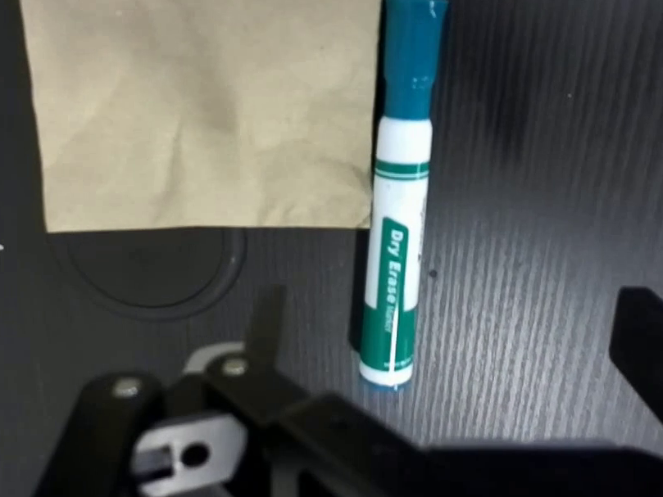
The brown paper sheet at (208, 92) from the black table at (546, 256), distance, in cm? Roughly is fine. Around 13 cm.
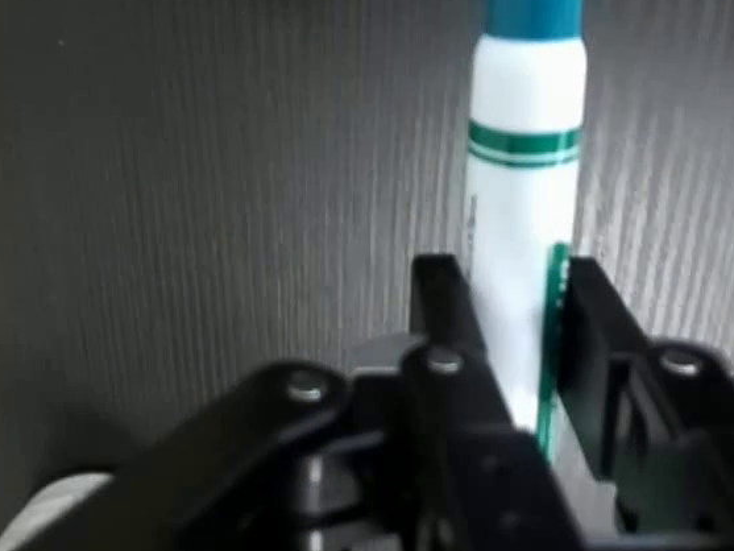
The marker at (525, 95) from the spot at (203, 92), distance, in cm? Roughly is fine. Around 15 cm.
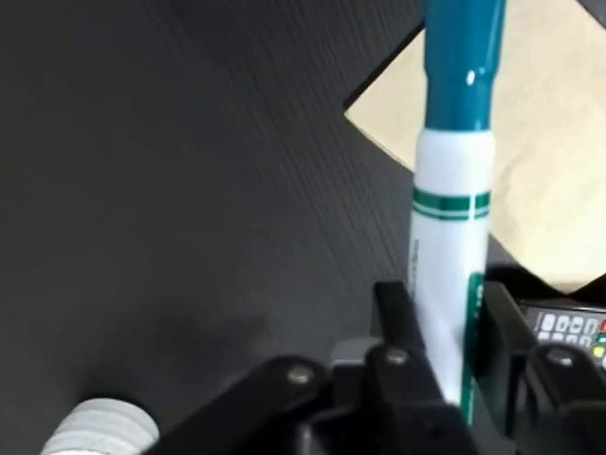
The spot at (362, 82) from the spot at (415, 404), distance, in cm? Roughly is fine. Around 24 cm.
